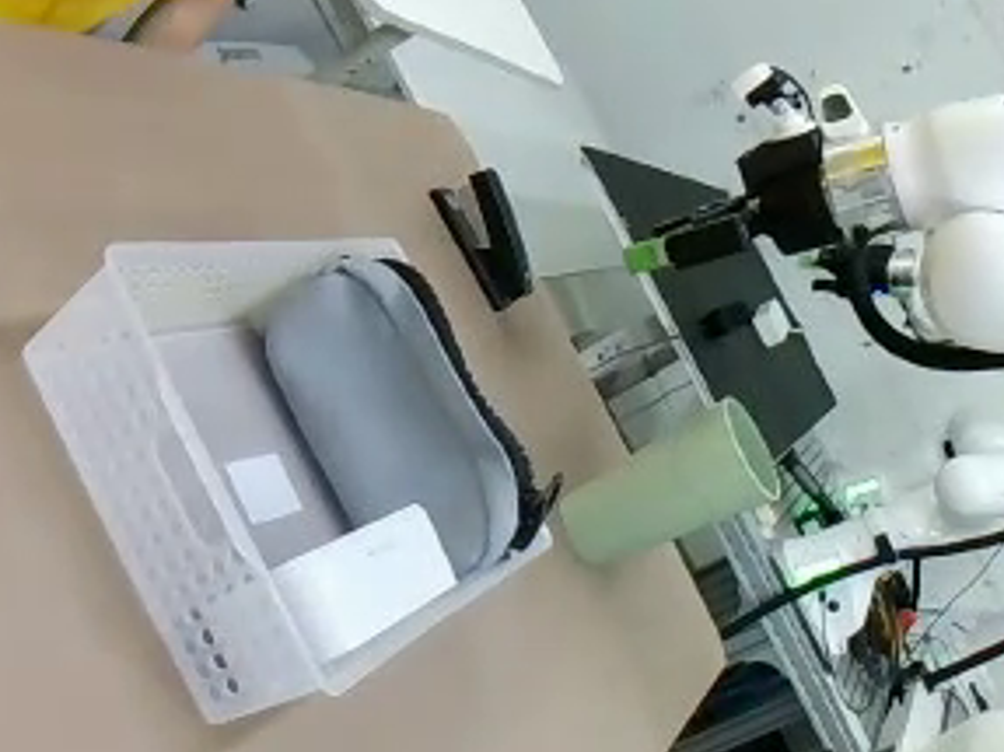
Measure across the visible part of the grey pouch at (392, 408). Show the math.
Real size ≈ 18.6 cm
Edge pixels: (312, 281), (491, 565)
Apparent size = √((491 - 312)² + (565 - 281)²) = 336 px
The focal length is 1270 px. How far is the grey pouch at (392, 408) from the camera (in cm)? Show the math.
Distance = focal length · real size / apparent size = 1270 · 18.6 / 336 = 70.3 cm
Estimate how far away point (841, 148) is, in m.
0.908
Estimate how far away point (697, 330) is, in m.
2.098
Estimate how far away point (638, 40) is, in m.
2.930
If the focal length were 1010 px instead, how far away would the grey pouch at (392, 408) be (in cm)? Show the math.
Distance = focal length · real size / apparent size = 1010 · 18.6 / 336 = 55.9 cm
